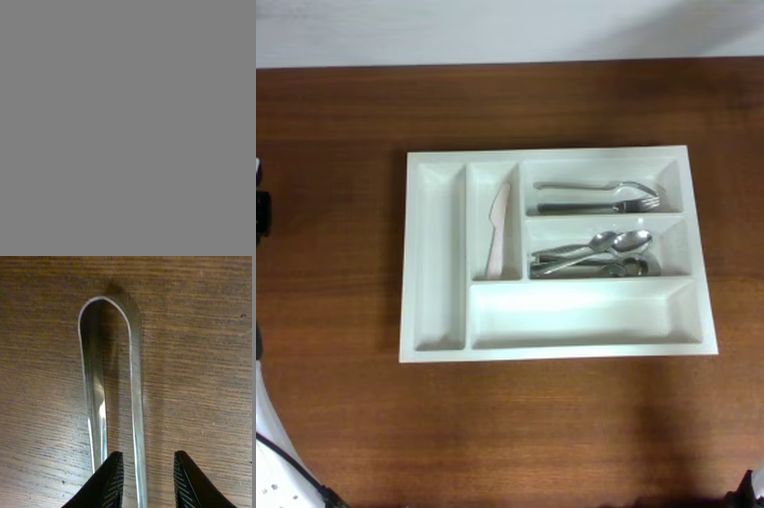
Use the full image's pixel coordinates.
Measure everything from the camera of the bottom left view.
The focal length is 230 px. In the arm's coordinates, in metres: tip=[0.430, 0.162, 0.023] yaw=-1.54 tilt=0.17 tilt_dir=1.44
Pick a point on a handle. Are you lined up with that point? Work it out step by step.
Handle: pixel (97, 389)
Going straight down, the gripper lands at: (159, 421)
Gap right in the picture ≈ -0.032 m
Gap up in the picture ≈ 0.017 m
Picture right, in the arm's axes = (cos(yaw), sin(yaw)) = (cos(-1.54), sin(-1.54)) = (0.031, -1.000)
Picture up, in the arm's axes = (-sin(yaw), cos(yaw)) = (1.000, 0.031)
Move = gap right × picture right + gap up × picture up = -0.032 × (0.031, -1.000) + 0.017 × (1.000, 0.031) = (0.016, 0.033) m
Target = tip + move = (0.430, 0.162) + (0.016, 0.033) = (0.446, 0.195) m
Length of the move = √(0.016² + 0.033²) = 0.037 m
Lined up (within 0.02 m)? 0.037 ≥ 0.02, so no
